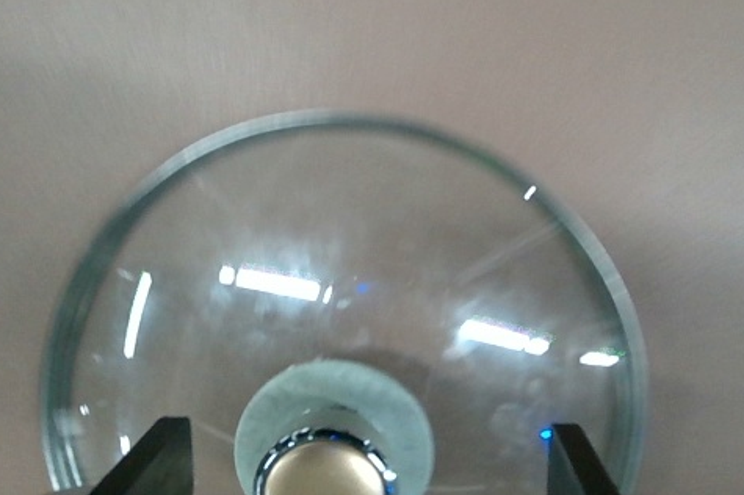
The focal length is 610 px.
Input: Is the lid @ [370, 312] higher or lower than the gripper's aim point in the wrist camera, and by what distance, in metres?
Output: Roughly 0.021 m up.
Input: How much lateral travel brings the tool tip in line with the lid, in metres?
Output: Around 0.005 m to the left.
Input: Compute the distance along the gripper's forward axis from the finger tips to the lid. Answer in metres.
Output: 0.080 m.
